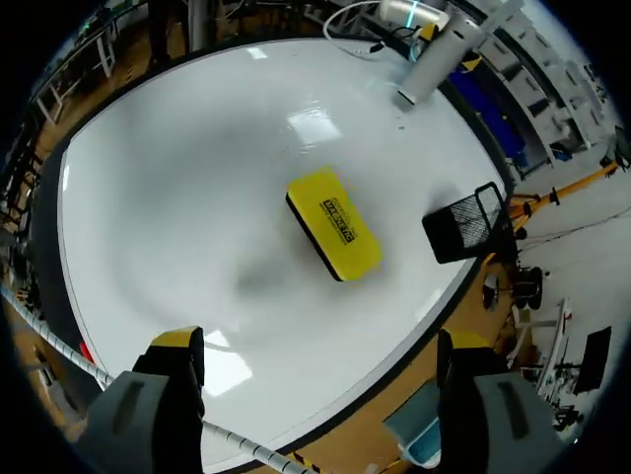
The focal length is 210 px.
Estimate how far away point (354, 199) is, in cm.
23.7
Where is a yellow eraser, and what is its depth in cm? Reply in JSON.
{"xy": [347, 247], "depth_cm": 19.2}
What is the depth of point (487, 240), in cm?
17.1
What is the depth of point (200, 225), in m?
0.183
